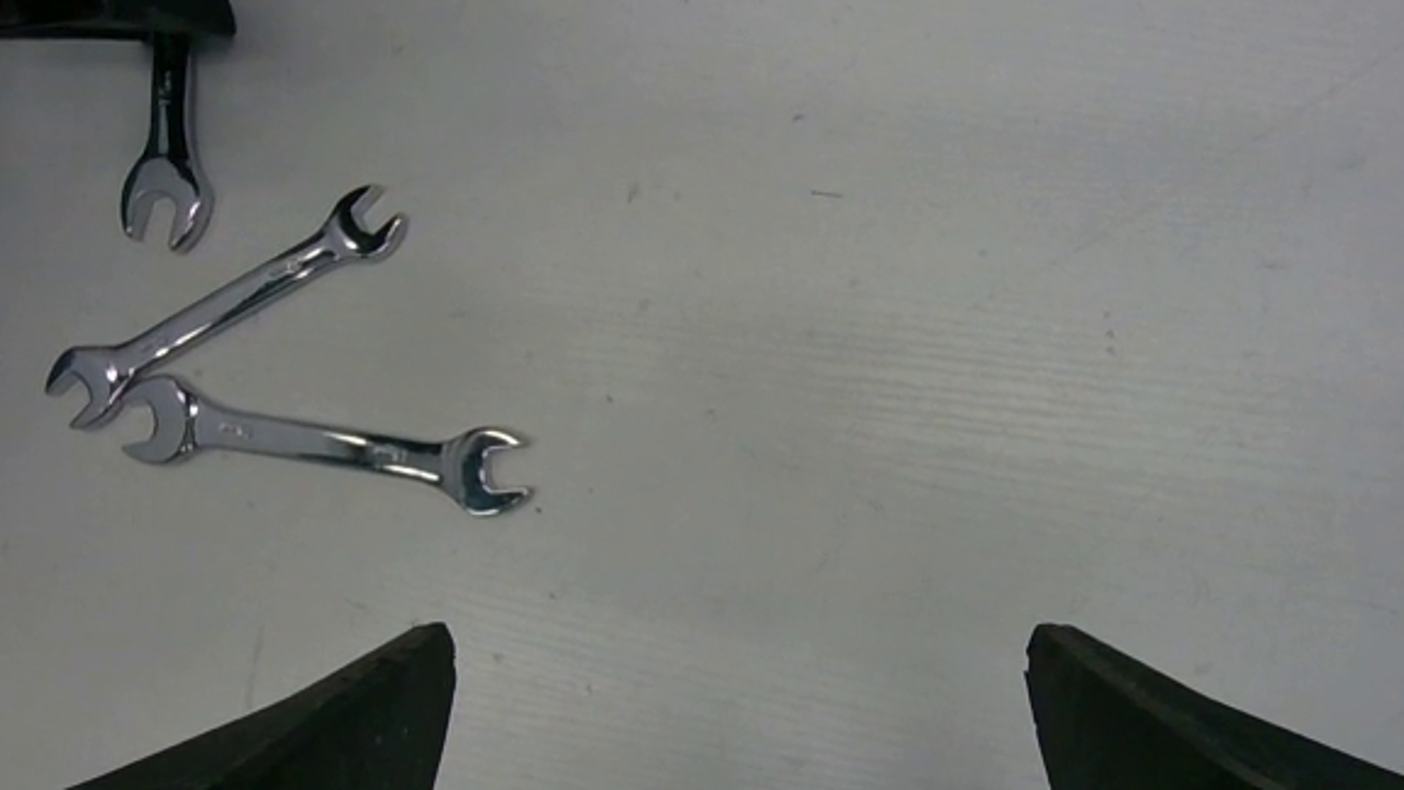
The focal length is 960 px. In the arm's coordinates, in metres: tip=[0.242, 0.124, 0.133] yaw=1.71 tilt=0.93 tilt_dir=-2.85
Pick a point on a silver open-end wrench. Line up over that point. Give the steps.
Silver open-end wrench: pixel (164, 171)
Spot straight below the gripper: (840, 612)
Offset right in the picture ≈ -0.237 m
Offset up in the picture ≈ 0.158 m
Picture right, in the arm's axes = (cos(yaw), sin(yaw)) = (cos(1.71), sin(1.71)) = (-0.139, 0.990)
Picture up, in the arm's axes = (-sin(yaw), cos(yaw)) = (-0.990, -0.139)
Move = offset right * picture right + offset up * picture up = -0.237 * (-0.139, 0.990) + 0.158 * (-0.990, -0.139) = (-0.123, -0.257) m
Target = tip + move = (0.242, 0.124) + (-0.123, -0.257) = (0.119, -0.133) m
Length of the move = sqrt((-0.123)^2 + (-0.257)^2) = 0.285 m
Lined up before moving (within 0.02 m)? 0.285 >= 0.02, so no
